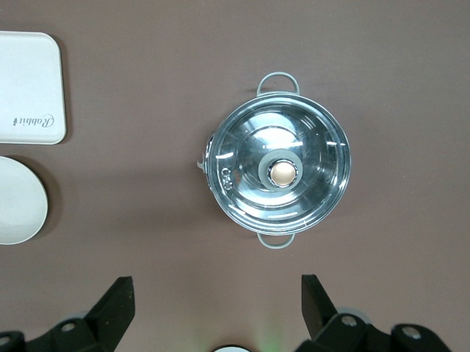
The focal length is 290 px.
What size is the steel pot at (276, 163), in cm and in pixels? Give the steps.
True size ≈ 24.1 cm
Edges: (228, 215), (328, 112)
Size in pixels = √((328 − 228)² + (215 − 112)²) = 144 px
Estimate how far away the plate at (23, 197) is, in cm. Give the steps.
True size ≈ 17.0 cm
Edges: (23, 165), (23, 241)
Size in pixels = 241 − 165 = 76 px
Depth = focal length × true size ÷ size in pixels = 290 × 17.0 ÷ 76 = 64.9 cm
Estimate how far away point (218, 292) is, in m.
0.665
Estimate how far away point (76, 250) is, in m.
0.650
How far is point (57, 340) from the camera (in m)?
0.096
